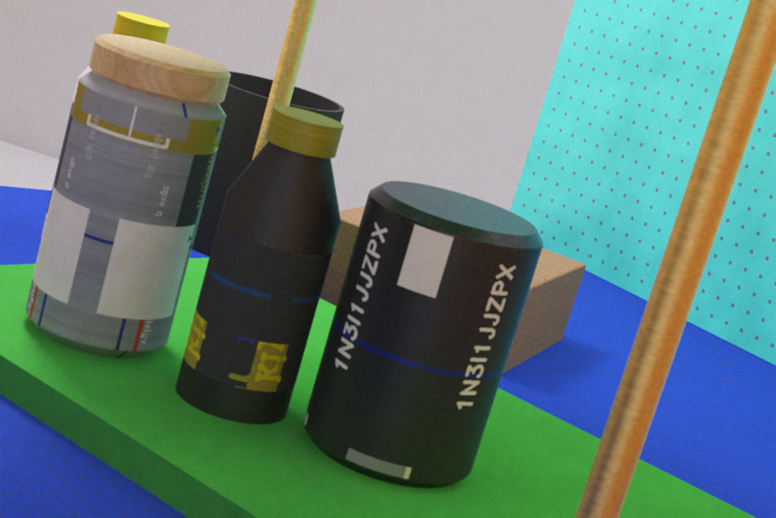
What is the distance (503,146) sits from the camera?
420.4cm

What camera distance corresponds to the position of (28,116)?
14.577 feet

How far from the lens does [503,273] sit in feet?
1.864

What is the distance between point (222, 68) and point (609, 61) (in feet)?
1.972

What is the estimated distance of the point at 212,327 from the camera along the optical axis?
1.963ft

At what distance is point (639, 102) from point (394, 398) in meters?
0.631

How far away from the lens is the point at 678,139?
1118 millimetres

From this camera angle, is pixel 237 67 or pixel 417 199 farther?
pixel 237 67

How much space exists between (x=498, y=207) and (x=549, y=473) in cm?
12.4

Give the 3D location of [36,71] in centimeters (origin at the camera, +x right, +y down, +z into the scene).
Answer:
(-106.3, -56.7, 441.2)

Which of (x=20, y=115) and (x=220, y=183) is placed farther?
(x=20, y=115)

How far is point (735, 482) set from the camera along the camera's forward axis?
762 mm

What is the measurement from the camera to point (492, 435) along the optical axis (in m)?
0.677

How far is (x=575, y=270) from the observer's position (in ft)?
2.979

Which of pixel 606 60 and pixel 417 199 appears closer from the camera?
pixel 417 199

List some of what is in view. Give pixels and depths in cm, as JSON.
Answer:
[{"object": "jar", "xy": [128, 197], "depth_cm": 60.8}, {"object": "can", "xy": [421, 334], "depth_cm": 56.8}]

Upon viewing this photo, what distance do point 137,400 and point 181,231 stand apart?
0.077 metres

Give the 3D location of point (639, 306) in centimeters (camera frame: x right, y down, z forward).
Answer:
(19.1, 3.6, 110.5)
